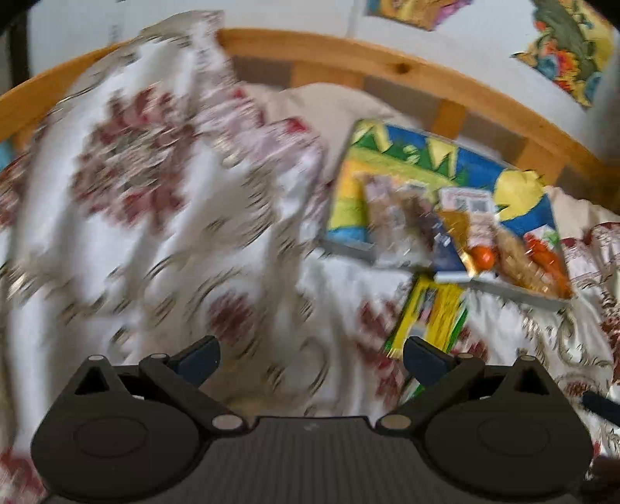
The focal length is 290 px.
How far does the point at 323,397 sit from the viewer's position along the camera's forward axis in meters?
0.216

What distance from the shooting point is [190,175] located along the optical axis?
0.288 meters

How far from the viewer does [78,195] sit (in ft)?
0.549

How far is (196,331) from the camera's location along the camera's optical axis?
0.188 metres

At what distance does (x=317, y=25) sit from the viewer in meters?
0.381

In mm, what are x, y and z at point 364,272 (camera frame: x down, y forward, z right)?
(4, 311, 57)

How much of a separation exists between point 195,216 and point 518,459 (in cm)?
30.0

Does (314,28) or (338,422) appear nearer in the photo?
(338,422)

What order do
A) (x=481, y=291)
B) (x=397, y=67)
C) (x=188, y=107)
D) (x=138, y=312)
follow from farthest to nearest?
1. (x=397, y=67)
2. (x=481, y=291)
3. (x=188, y=107)
4. (x=138, y=312)

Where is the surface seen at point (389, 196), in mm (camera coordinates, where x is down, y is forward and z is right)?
(-86, 323, 92)

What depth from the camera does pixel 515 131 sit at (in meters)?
0.389

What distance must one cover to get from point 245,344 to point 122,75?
31.1cm

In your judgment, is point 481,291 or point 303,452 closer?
point 303,452

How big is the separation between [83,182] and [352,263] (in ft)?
0.929

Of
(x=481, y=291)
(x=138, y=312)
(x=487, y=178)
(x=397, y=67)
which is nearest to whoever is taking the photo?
(x=138, y=312)

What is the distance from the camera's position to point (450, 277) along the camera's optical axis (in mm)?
273

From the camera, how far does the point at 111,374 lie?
7.0 cm

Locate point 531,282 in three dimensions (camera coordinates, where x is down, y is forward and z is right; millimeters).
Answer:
(16, 274, 268)

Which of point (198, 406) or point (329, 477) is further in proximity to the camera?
point (198, 406)

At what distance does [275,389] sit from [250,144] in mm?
279

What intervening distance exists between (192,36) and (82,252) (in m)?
0.314

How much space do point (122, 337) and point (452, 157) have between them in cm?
50.7

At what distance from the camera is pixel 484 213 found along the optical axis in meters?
0.363
